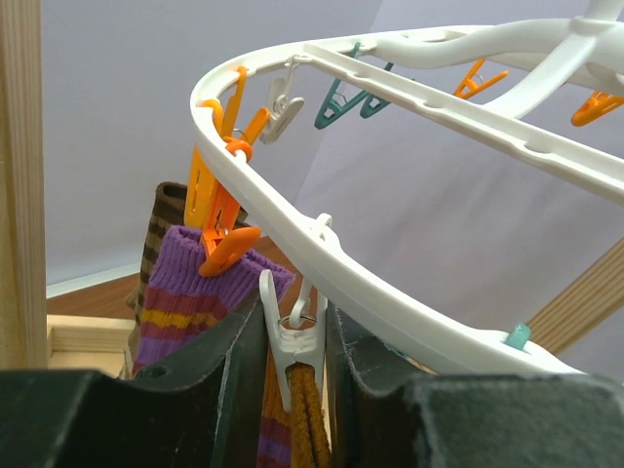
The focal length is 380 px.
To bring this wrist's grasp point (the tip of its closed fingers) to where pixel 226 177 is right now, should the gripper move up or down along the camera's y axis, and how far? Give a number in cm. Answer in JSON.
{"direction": "up", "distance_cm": 4.7}

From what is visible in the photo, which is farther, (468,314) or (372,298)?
(468,314)

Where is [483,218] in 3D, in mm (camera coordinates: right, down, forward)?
(258, -29, 592)

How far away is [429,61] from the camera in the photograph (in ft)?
0.827

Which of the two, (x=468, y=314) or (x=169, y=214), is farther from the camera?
(x=468, y=314)

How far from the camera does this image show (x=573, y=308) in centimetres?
42.0

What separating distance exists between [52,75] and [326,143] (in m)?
0.483

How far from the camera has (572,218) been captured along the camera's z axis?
512 mm

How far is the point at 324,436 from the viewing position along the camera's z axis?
0.343ft

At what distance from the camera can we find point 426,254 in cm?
66.5

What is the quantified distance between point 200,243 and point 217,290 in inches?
1.01

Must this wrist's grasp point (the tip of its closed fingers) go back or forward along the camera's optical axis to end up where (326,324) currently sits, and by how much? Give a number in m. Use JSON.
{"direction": "back", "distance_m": 0.026}

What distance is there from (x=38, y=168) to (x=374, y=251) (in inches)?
23.65

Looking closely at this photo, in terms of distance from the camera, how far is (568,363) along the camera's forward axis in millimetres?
547

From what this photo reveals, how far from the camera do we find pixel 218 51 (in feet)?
1.570

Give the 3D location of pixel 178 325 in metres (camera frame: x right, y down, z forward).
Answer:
(-0.071, 0.045, 0.194)

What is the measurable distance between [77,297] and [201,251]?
41.1 cm

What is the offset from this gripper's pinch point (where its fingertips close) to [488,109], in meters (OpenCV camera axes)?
(0.091, -0.086, 0.034)

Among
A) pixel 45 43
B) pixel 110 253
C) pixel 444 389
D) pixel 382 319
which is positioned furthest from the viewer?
pixel 110 253

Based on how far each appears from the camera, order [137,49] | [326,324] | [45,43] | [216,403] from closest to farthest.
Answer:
1. [216,403]
2. [326,324]
3. [45,43]
4. [137,49]

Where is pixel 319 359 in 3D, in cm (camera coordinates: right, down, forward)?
(0.0, 4.0, 12.6)

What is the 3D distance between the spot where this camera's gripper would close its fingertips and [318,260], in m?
0.044

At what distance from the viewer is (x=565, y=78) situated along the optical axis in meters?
0.191

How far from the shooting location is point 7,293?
0.682ft

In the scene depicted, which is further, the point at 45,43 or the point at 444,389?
the point at 45,43

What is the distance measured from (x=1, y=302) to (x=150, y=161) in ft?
1.124

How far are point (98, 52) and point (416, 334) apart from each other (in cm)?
44.3
